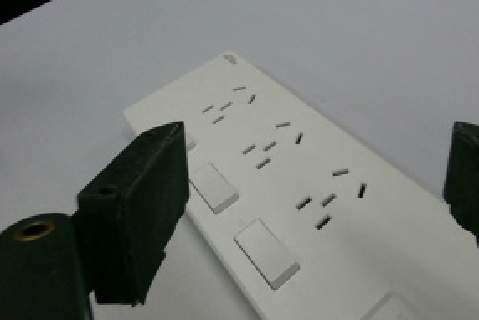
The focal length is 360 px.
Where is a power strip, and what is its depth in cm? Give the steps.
Location: (298, 186)
Opposite edges: (235, 281), (387, 163)
Size in pixels = sqrt((387 - 235)^2 + (281 - 163)^2) = 192 px
Real size ≈ 8.4 cm
Distance = focal length * real size / size in pixels = 360 * 8.4 / 192 = 15.8 cm
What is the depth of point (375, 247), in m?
0.14
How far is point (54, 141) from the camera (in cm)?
25.5
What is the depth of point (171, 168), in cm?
8.6
